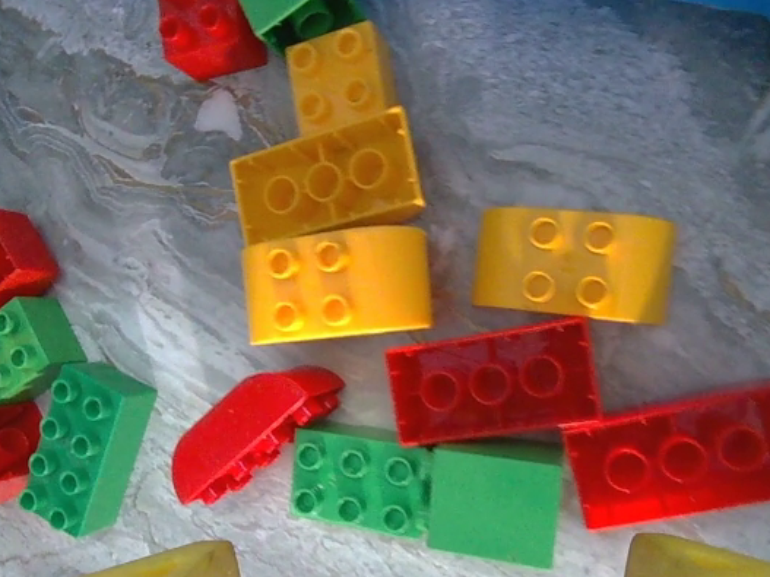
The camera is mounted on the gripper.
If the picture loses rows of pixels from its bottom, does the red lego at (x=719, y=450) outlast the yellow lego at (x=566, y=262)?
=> no
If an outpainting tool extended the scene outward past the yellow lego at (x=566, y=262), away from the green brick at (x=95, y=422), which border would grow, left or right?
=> right
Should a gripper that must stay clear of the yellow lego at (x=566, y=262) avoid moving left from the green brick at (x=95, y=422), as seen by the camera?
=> no
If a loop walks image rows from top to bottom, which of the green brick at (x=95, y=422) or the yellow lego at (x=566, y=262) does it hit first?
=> the yellow lego
